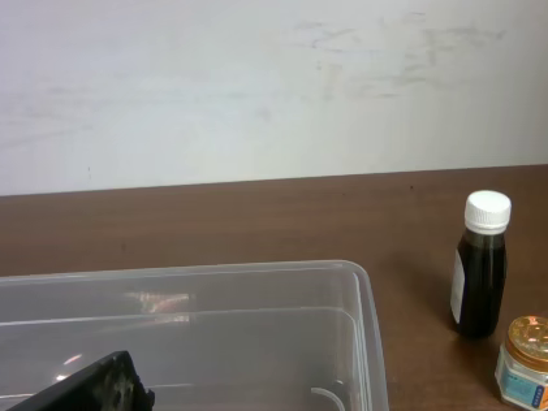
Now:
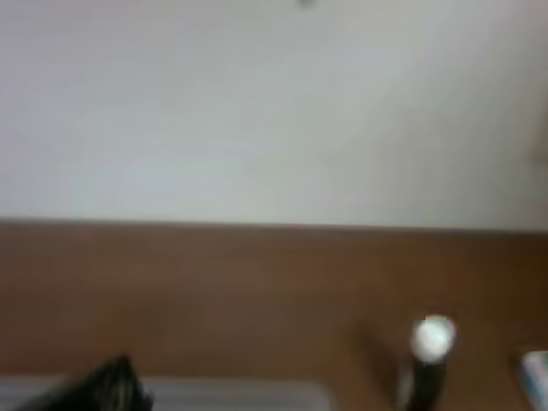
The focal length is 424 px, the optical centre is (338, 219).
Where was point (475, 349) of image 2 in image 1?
[538, 263]
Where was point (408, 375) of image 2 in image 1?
[458, 270]
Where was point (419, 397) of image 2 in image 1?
[479, 295]
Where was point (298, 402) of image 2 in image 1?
[325, 290]
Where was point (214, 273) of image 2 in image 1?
[225, 218]
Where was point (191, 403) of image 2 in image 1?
[191, 303]
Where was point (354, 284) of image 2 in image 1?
[385, 216]
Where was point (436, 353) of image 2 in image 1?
[497, 217]
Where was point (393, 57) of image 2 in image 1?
out of view
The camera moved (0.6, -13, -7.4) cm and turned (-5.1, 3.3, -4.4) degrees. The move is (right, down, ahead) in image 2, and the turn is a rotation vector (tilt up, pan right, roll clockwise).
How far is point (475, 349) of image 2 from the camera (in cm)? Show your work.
Match in image 1: (538, 263)
Lens distortion: small
With the camera's turn undone = (538, 263) rotated by (5.1, -3.3, 4.4) degrees = (505, 238)
Shift in y = 238 - 349 = -111 px
Pixels from centre = 238 - 219 = 19 px
Depth = (focal length · move down - pixels from centre · move ahead) / shift = (424 · (-13) - 19 · (-7.4)) / (-111) = (-5512 - (-140.6)) / (-111) = -5371.4 / (-111) = 48.4 cm
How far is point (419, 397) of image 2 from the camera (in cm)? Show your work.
Match in image 1: (479, 295)
Lens distortion: small
With the camera's turn undone = (479, 295) rotated by (5.1, -3.3, 4.4) degrees = (446, 265)
Shift in y = 265 - 397 = -132 px
Pixels from centre = 265 - 219 = 46 px
Depth = (focal length · move down - pixels from centre · move ahead) / shift = (424 · (-13) - 46 · (-7.4)) / (-132) = (-5512 - (-340.4)) / (-132) = -5171.6 / (-132) = 39.2 cm
